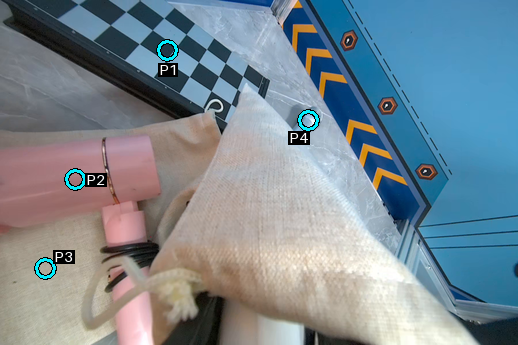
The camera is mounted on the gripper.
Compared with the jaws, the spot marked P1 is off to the left.
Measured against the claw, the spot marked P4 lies right.
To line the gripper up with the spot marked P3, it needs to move 0.211 meters left.
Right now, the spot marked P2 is 0.186 meters from the gripper tips.
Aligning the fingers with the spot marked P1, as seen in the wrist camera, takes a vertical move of 0.106 meters up.
